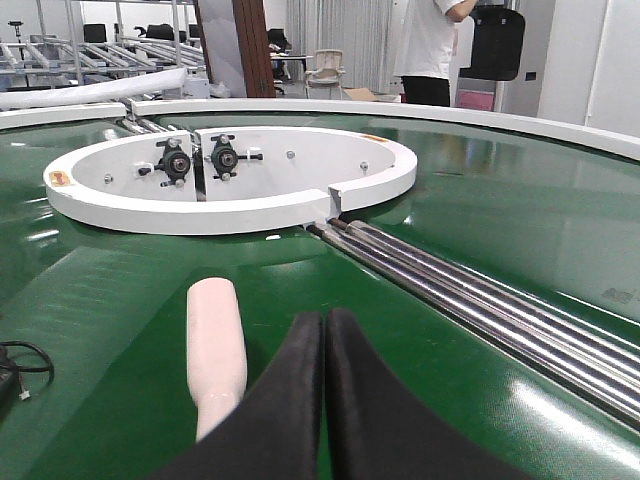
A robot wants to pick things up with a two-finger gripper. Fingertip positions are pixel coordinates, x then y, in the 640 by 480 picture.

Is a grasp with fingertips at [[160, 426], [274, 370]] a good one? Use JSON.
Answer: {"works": true}

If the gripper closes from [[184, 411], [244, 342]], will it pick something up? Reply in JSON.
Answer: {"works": false, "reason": "too_narrow"}

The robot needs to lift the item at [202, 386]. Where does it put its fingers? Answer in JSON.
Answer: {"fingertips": [[172, 376], [260, 364]]}

